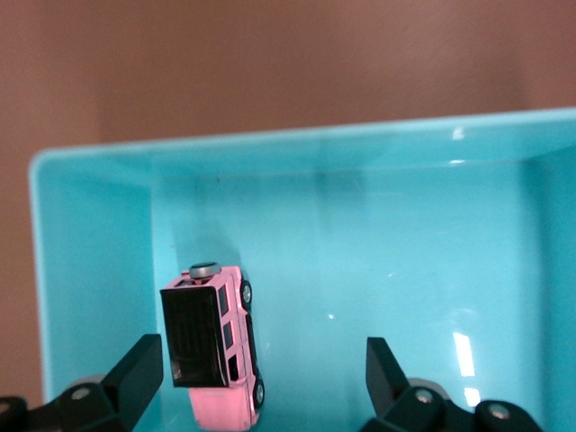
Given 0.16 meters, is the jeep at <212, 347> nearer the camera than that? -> no
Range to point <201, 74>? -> 0.262 meters
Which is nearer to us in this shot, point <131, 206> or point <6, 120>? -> point <131, 206>
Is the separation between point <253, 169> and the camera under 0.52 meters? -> yes
